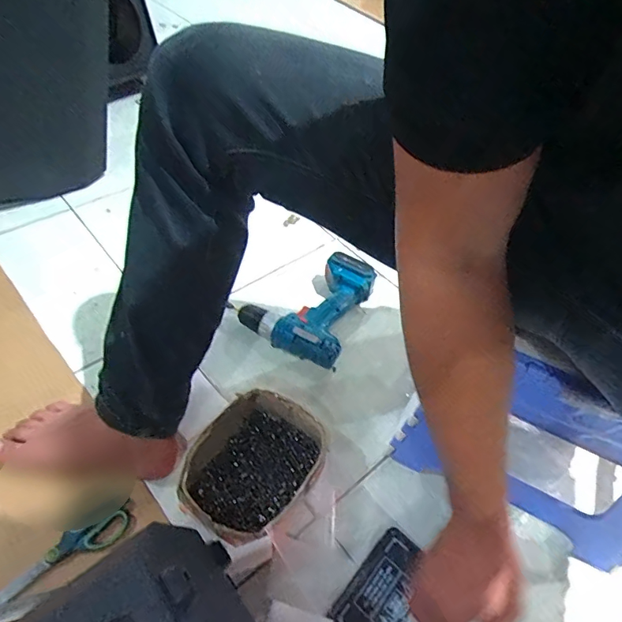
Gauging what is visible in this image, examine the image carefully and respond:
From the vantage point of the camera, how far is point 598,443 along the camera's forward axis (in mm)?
475

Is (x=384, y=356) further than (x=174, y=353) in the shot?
Yes

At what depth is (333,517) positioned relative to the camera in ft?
1.960

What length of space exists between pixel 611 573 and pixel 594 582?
0.025 meters

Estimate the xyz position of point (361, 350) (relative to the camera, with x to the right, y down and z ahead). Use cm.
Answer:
(8.6, 6.7, 77.2)

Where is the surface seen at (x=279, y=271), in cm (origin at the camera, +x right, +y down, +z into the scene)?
(-6.2, -7.8, 90.6)

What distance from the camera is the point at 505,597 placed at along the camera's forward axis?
1.255ft

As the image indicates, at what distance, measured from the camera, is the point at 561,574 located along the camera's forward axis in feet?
1.897

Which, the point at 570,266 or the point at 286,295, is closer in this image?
the point at 570,266

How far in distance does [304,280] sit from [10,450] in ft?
1.891

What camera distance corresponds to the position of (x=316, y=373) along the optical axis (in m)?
0.734

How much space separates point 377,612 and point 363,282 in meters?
0.491

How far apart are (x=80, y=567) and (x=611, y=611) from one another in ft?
2.091

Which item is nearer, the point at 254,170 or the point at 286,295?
the point at 254,170

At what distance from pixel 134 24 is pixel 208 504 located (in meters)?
1.178

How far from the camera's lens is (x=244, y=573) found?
54.5 centimetres

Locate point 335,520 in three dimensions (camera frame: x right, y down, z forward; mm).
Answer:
(32, 275, 594)

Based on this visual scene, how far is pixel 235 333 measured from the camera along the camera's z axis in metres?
0.784

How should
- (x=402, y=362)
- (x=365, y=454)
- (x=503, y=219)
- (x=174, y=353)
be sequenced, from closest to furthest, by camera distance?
(x=503, y=219) → (x=174, y=353) → (x=365, y=454) → (x=402, y=362)

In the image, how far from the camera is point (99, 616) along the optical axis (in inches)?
10.21

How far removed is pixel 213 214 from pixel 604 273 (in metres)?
0.355

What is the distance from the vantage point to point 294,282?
3.065 ft

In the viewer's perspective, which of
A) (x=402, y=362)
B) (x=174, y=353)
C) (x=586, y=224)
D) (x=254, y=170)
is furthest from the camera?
(x=402, y=362)
